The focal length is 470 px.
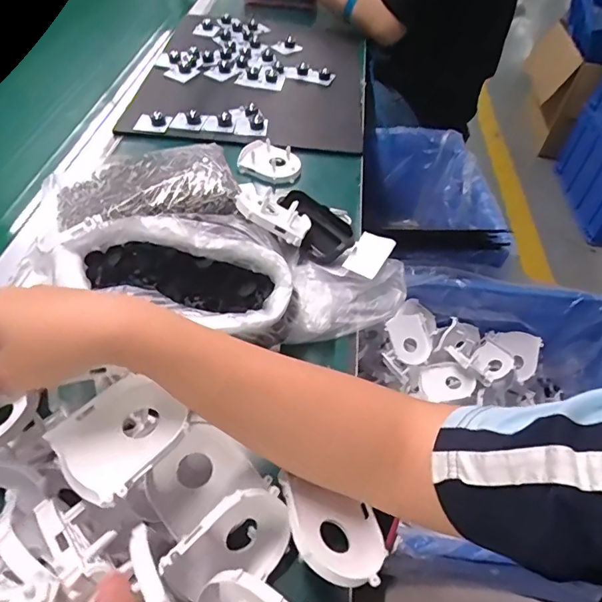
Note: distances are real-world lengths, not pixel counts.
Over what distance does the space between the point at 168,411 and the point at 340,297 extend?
0.217 m

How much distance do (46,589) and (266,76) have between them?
757 mm

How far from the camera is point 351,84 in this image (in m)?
0.780

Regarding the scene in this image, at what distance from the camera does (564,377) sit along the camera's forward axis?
31.81 inches

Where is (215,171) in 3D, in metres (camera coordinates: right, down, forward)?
(-0.097, -0.147, 0.532)

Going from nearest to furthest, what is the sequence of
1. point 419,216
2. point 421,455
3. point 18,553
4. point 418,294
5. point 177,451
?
point 18,553
point 421,455
point 177,451
point 418,294
point 419,216

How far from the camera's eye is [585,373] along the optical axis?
77.4 centimetres

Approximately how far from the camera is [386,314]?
1.536 feet

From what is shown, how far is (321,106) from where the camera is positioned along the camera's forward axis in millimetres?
783

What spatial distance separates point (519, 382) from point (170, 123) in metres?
0.668

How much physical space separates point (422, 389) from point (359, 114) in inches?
17.68

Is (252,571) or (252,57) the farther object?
(252,57)

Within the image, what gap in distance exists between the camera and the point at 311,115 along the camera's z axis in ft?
2.579

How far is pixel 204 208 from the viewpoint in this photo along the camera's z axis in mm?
517

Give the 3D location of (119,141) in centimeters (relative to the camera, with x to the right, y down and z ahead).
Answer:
(-25.1, -22.1, 64.7)

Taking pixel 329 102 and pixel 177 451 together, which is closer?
pixel 177 451

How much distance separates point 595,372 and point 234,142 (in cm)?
67.6

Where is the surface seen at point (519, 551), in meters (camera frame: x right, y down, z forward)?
(0.125, 0.144, 0.268)

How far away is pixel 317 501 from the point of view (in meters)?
0.333

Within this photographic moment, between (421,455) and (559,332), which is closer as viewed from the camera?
(421,455)

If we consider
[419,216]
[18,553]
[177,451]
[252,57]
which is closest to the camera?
[18,553]

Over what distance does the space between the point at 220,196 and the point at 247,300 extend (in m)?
0.143

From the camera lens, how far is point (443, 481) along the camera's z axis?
270 mm
